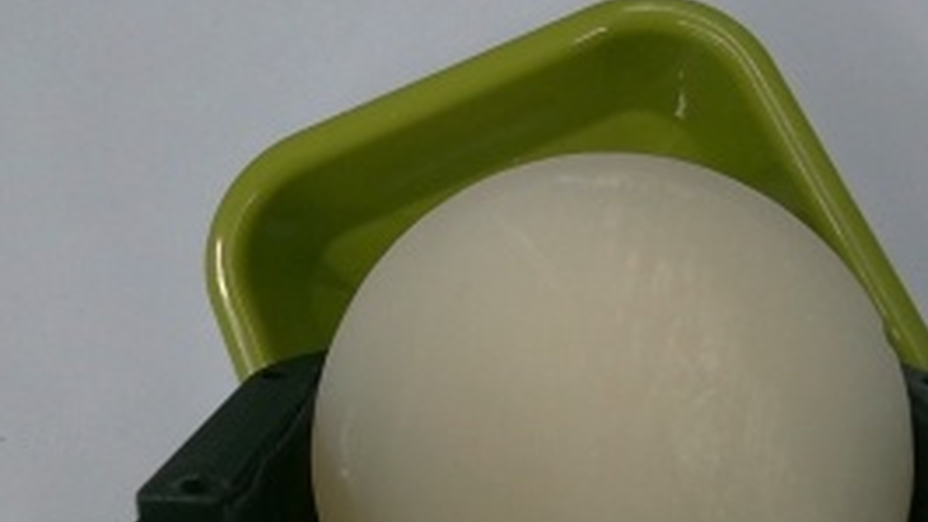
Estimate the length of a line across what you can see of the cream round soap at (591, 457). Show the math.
Real size: about 5.9 cm
Edge pixels: (313, 457), (908, 457)
Apparent size = 908 - 313 = 595 px
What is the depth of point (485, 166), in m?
0.13
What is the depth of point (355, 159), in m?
0.12
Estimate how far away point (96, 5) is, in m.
0.17
